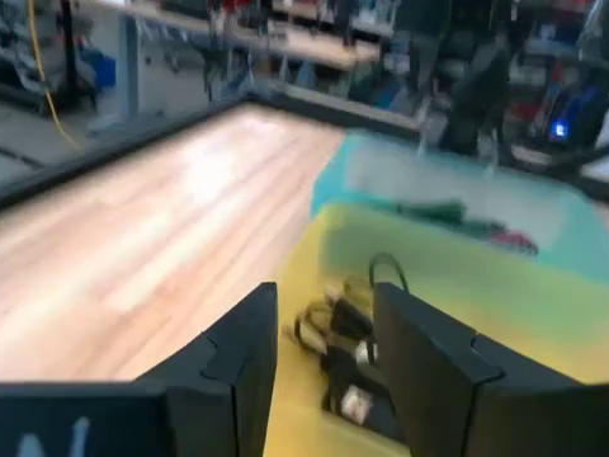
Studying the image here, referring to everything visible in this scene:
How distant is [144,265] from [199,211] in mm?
98

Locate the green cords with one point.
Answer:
(440, 215)

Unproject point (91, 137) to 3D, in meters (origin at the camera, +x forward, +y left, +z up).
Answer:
(2.535, 1.338, 0.571)

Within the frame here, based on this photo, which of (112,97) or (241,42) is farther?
(112,97)

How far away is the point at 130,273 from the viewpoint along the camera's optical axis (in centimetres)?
30.2

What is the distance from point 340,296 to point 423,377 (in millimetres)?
231

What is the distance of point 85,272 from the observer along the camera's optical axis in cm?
29.3

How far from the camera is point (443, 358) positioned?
0.068 meters

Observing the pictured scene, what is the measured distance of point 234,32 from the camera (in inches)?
78.18

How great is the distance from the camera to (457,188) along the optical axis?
1.574 ft

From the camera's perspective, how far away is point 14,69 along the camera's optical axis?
8.850 feet

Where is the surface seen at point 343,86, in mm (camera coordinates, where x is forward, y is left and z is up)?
(2171, -201, 743)

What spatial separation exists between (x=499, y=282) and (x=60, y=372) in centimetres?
29.4

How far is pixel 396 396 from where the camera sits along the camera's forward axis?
0.296ft

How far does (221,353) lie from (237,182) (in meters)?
0.407

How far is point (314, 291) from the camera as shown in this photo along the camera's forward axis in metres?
0.316
